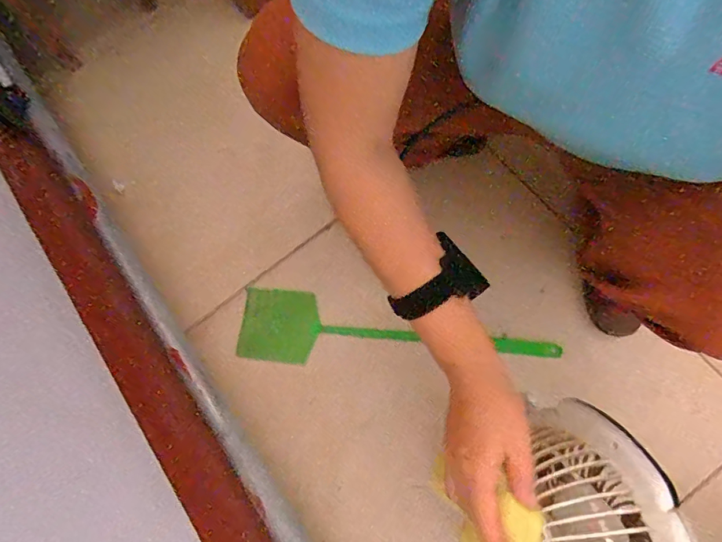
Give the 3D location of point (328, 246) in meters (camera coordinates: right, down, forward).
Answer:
(-0.053, -0.041, 0.724)

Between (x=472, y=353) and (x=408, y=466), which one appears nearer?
(x=472, y=353)

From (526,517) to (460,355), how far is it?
0.437 feet

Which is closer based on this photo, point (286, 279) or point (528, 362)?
point (528, 362)

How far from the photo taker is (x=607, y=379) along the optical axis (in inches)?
24.39

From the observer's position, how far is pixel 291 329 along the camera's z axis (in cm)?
69.1

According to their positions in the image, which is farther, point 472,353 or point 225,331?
point 225,331

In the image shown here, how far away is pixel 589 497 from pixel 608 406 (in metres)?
0.284

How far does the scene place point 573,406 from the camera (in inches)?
18.06

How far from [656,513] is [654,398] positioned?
0.970 feet

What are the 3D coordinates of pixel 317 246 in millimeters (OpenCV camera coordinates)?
(-73, -41, 730)

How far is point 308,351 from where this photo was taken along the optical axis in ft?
2.239

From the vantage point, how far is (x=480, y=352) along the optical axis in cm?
37.1

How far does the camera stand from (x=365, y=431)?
2.148 ft

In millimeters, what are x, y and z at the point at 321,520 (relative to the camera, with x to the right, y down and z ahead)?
(-54, 339, 598)

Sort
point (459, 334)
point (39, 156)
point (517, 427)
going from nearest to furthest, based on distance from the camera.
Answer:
point (517, 427)
point (459, 334)
point (39, 156)

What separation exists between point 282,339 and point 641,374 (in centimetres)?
52.0

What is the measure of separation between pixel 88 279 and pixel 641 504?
679 millimetres

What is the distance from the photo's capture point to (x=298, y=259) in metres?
0.731

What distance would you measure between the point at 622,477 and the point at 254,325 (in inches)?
20.30

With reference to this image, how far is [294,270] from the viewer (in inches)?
28.56

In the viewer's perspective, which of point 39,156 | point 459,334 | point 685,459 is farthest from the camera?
point 685,459

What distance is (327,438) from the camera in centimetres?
65.9
